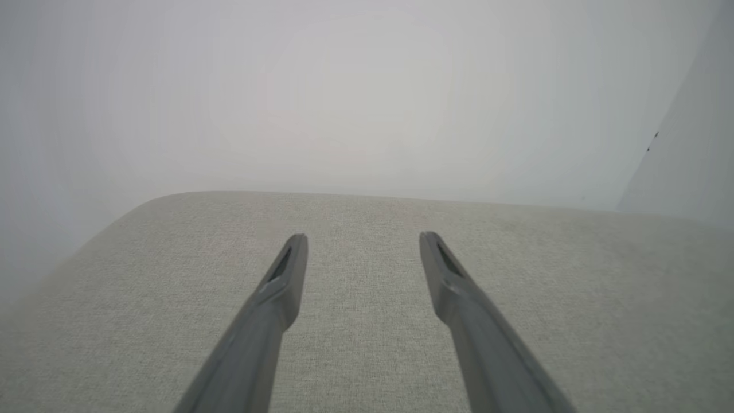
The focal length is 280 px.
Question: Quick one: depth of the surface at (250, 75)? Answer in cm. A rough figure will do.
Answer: 51 centimetres

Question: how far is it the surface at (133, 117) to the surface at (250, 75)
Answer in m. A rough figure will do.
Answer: 0.26 metres

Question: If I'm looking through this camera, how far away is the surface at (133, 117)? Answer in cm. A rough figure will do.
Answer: 53 centimetres

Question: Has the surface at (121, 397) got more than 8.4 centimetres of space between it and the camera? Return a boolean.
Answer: true

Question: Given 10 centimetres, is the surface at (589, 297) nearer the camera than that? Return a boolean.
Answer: false

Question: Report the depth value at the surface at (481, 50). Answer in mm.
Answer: 508 millimetres

